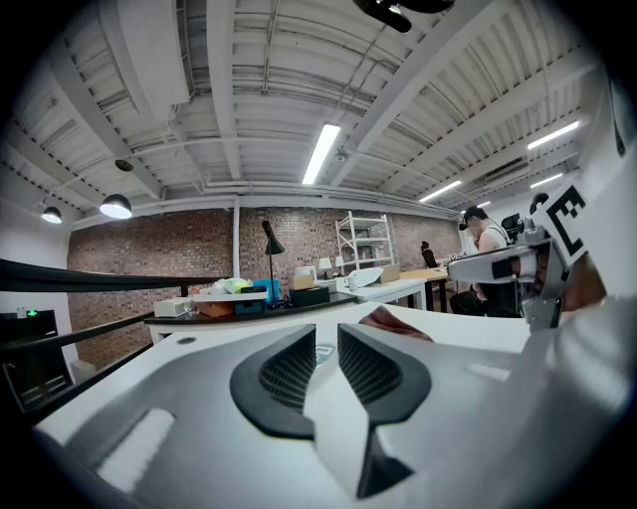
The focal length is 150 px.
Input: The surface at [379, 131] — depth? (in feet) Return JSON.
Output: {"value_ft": 5.7}
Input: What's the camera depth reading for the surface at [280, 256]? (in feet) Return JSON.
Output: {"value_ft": 9.7}
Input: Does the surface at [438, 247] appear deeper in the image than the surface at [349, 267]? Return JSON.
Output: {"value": true}
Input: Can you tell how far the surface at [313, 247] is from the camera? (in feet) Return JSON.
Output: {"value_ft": 10.6}
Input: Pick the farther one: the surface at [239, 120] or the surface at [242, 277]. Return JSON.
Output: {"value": "surface at [242, 277]"}
